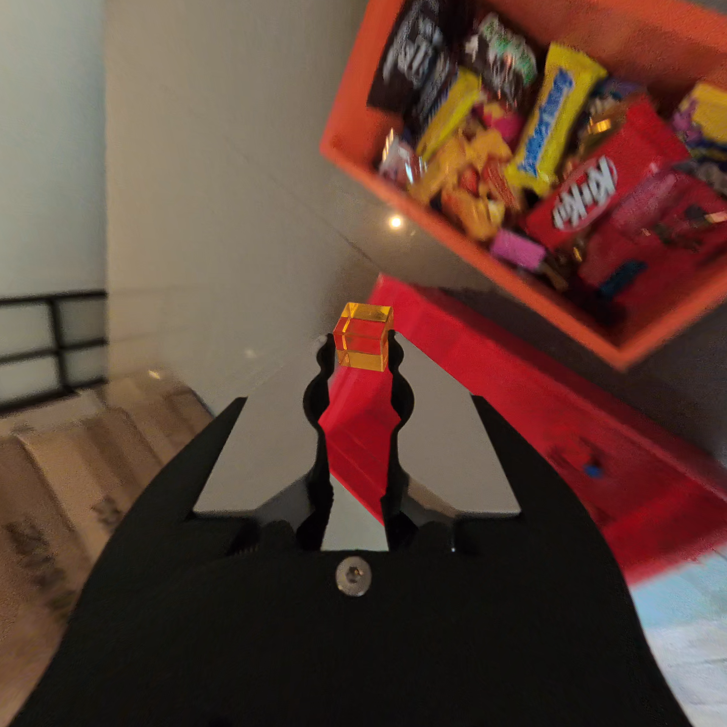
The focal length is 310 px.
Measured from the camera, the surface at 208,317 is 22.1 in away.
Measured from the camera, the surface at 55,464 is 18.2 in away.
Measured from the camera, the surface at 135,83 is 19.2 in away.
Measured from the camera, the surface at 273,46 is 13.3 in away.
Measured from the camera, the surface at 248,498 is 2.6 in away.
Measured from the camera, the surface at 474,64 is 7.7 in away.
